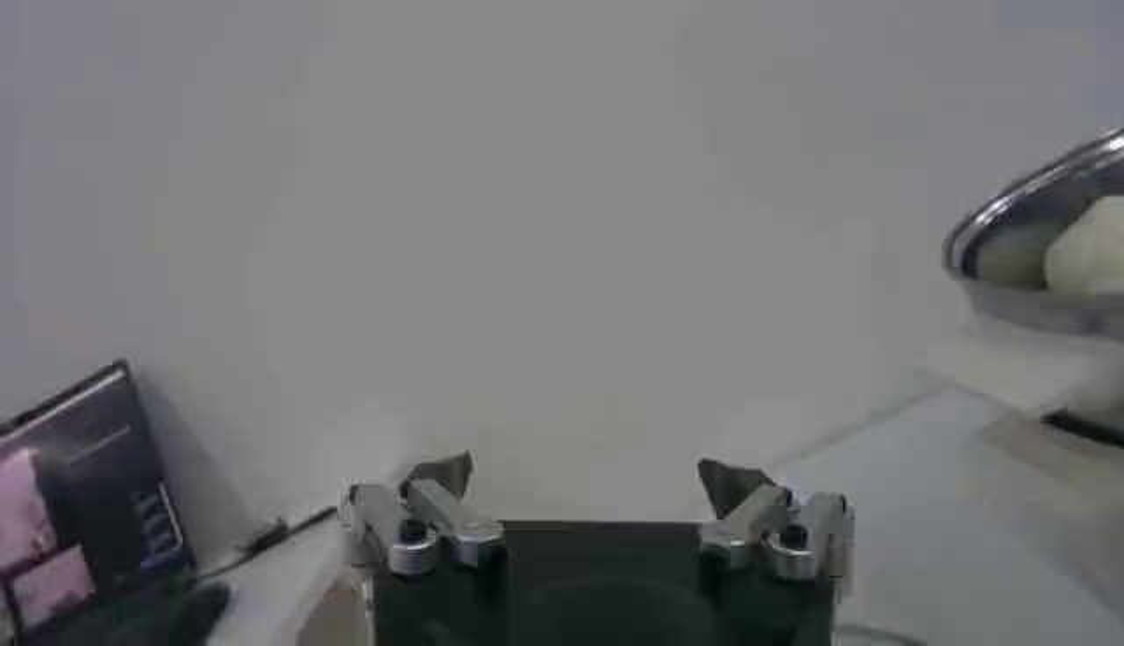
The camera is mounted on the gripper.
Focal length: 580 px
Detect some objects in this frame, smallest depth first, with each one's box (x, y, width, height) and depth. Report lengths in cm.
white round food item: [1045, 197, 79, 98]; 33.5 cm
metal bowl: [943, 126, 181, 215]; 36.5 cm
black computer monitor: [0, 362, 195, 273]; 66.0 cm

